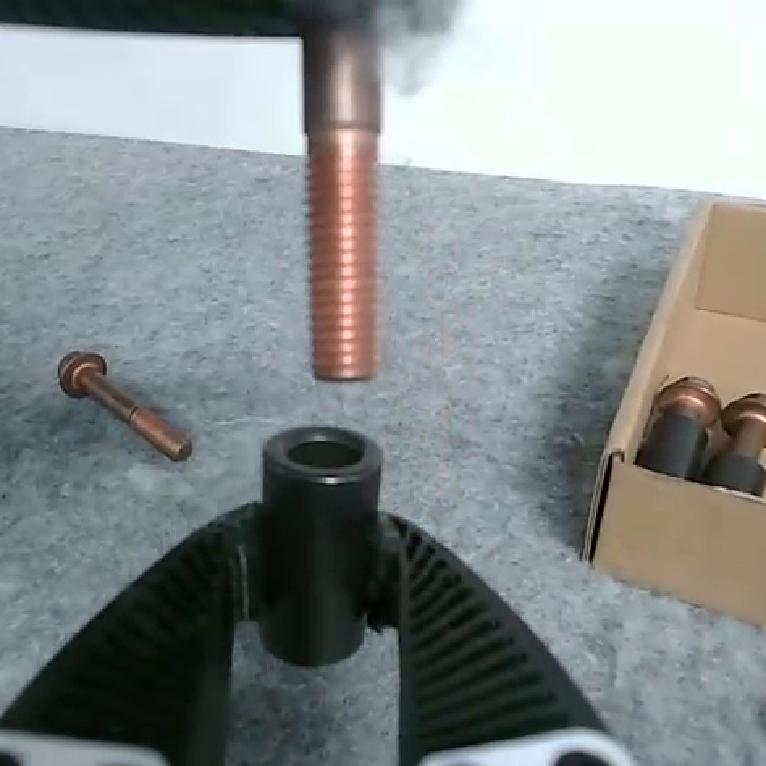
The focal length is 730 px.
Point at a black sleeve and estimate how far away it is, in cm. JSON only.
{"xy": [319, 558], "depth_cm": 11.3}
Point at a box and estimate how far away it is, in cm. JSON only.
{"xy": [661, 524], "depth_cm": 19.3}
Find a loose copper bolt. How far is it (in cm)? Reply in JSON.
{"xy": [123, 406], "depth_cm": 27.9}
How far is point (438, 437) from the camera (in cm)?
26.6
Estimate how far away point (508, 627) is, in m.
0.096
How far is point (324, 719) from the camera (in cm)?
18.9
